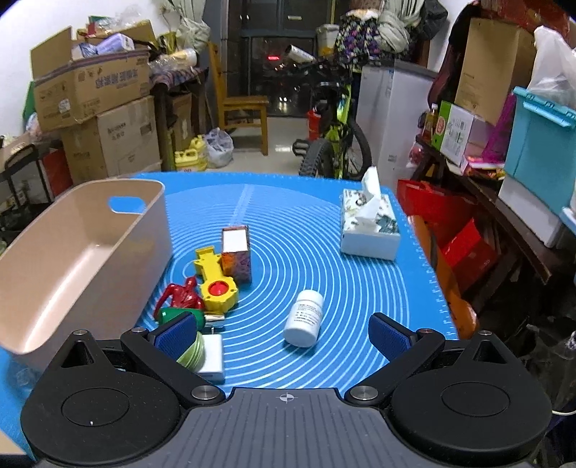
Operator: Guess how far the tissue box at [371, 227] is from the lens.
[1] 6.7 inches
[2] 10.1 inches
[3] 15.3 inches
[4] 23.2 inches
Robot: [3] 15.3 inches
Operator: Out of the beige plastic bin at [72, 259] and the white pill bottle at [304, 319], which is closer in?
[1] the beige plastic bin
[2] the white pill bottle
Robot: [2] the white pill bottle
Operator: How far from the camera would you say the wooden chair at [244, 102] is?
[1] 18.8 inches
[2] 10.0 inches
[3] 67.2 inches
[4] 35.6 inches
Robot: [3] 67.2 inches
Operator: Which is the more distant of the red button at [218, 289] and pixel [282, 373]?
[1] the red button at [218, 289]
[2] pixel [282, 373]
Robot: [1] the red button at [218, 289]
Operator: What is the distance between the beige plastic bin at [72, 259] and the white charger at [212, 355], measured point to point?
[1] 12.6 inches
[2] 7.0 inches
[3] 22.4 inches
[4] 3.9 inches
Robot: [1] 12.6 inches
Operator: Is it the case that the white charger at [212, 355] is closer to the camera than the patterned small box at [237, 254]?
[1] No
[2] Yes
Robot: [2] Yes
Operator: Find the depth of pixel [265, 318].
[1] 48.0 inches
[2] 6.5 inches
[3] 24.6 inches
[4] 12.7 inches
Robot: [4] 12.7 inches
